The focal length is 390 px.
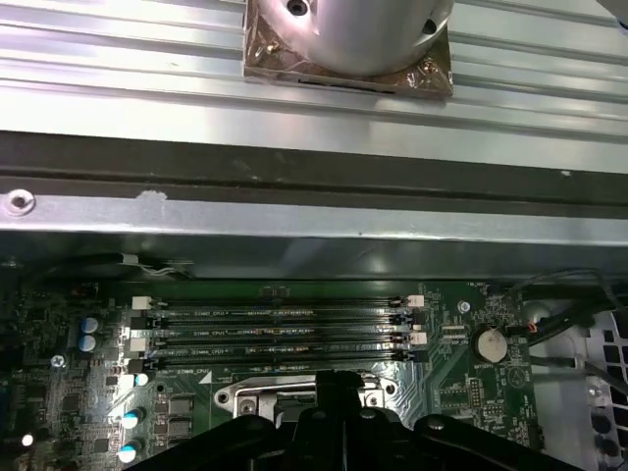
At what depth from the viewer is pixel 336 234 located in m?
0.081

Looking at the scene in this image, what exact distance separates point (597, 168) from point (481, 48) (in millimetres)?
138

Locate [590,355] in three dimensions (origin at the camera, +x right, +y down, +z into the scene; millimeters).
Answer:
(197, 82, 273)

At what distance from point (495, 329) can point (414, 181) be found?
19.1 centimetres

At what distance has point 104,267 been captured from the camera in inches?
7.23

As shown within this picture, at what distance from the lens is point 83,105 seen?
0.818 feet

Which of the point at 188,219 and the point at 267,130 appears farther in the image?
the point at 267,130

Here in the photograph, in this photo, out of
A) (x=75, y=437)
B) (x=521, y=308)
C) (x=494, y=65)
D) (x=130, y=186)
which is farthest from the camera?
(x=494, y=65)

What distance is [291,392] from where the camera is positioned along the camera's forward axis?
8.28 inches

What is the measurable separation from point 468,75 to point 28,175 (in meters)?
0.326

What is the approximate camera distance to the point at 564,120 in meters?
0.323

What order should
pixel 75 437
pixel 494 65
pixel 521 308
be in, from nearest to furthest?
pixel 75 437
pixel 521 308
pixel 494 65

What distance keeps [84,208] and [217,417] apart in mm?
165

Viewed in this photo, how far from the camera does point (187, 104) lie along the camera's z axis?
265mm

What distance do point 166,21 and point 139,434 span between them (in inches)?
10.49

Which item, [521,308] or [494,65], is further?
[494,65]

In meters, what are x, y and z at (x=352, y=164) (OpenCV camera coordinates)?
(0.009, -0.016, 0.083)

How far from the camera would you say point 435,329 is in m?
0.238

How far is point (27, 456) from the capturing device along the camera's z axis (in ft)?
0.604

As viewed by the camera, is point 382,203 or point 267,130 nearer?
point 382,203

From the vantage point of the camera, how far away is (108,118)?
9.87 inches

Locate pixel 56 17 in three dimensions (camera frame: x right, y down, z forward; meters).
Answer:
(-0.171, -0.149, 0.258)

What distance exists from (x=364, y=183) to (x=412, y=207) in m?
0.012
